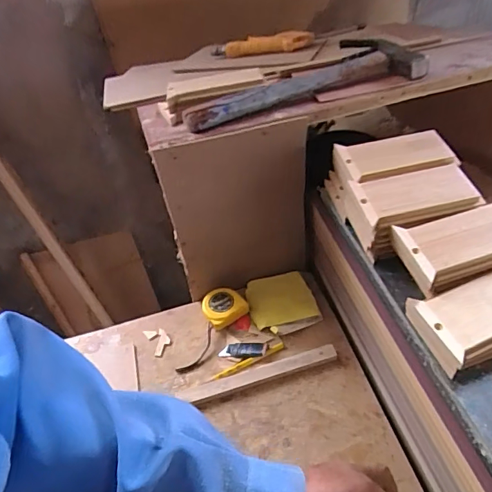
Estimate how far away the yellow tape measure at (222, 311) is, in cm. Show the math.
Opposite edges: (206, 319), (242, 295)
True span across the view: about 6.0 cm
Apparent span = sqrt((242 - 206)^2 + (319 - 295)^2) = 43 px
Focal length: about 450 px
Distance from the camera = focal length * true span / apparent span = 450 * 6.0 / 43 = 62.8 cm
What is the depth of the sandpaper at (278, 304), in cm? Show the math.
Opposite edges: (249, 314), (315, 299)
True span across the view: about 9.7 cm
Apparent span = sqrt((315 - 249)^2 + (314 - 299)^2) = 68 px
Distance from the camera = focal length * true span / apparent span = 450 * 9.7 / 68 = 64.2 cm
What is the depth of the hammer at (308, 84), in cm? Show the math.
Opposite edges: (182, 115), (424, 55)
True span across the view: about 30.7 cm
Apparent span = sqrt((424 - 182)^2 + (115 - 55)^2) = 249 px
Distance from the camera = focal length * true span / apparent span = 450 * 30.7 / 249 = 55.5 cm
